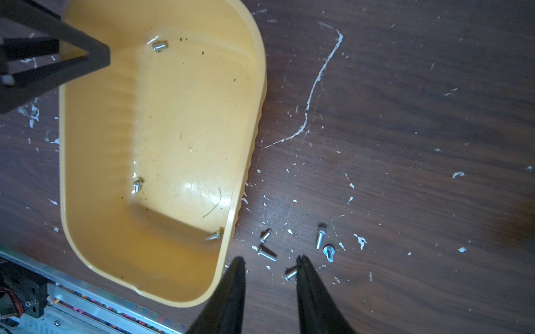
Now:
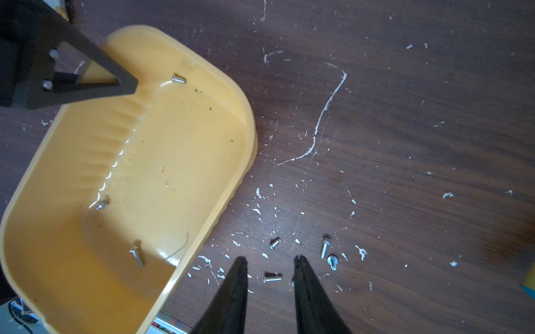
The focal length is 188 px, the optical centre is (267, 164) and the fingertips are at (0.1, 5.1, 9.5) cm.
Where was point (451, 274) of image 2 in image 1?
[459, 261]
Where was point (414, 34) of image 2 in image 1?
out of view
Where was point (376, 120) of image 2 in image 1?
[377, 90]
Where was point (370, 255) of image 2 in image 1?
[370, 243]
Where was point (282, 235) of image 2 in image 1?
[273, 225]
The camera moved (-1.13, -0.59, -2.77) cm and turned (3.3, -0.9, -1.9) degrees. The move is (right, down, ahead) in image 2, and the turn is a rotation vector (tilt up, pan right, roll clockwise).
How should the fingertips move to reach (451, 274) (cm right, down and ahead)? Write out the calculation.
Same point in image 1: (459, 261)
Lens distortion: small
Corrected for the turn = (459, 261) rotated by (-3.3, 0.9, 1.9) degrees = (468, 284)
Disparity in x = 468 - 451 = 17 px
Pixels from centre = 468 - 267 = 201 px
Depth = (focal length * move right - pixels from centre * move ahead) / disparity = (188 * (-1.13) - 201 * (-2.77)) / 17 = (-212.44 - (-556.77)) / 17 = 344.33 / 17 = 20.3 cm
Right of the camera: about 20.0 cm
Down from the camera: about 11.2 cm
From the fingertips = (right, down, depth) - fingertips = (20.0, 11.2, 20.3) - (0.1, 5.1, 9.5) = (19.9, 6.1, 10.8) cm
Would closing now pinch that exact spot? no
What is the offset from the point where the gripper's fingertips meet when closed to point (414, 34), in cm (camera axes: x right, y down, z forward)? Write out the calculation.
Same point in image 1: out of view, so can't triangulate
Estimated depth: about 18.6 cm
Right of the camera: about 14.6 cm
Down from the camera: about -12.1 cm
From the fingertips = (right, down, depth) - fingertips = (14.6, -12.1, 18.6) - (0.1, 5.1, 9.5) = (14.5, -17.2, 9.1) cm
Would closing now pinch that exact spot? no
